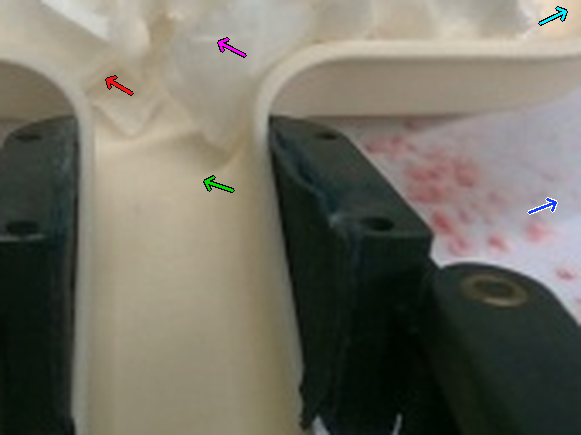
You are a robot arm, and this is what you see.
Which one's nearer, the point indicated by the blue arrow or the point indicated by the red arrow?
the point indicated by the red arrow
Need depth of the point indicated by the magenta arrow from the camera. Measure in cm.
10.1 cm
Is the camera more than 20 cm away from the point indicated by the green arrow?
nope
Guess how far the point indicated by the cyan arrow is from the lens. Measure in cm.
12.8 cm
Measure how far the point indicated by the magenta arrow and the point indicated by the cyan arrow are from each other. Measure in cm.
5.9 cm
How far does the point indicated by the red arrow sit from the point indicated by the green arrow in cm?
2.0 cm
